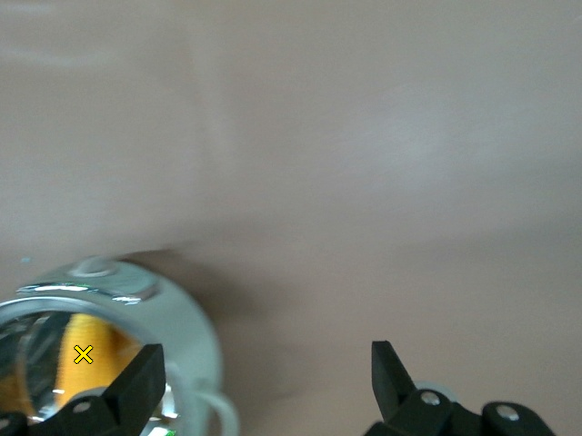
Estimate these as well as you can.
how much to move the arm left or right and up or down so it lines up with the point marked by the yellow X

To center the point marked by the yellow X on the tool axis, the gripper moves 193 millimetres to the left and 93 millimetres down.

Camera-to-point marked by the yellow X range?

Seen from the camera, the point marked by the yellow X lies at a depth of 341 millimetres.

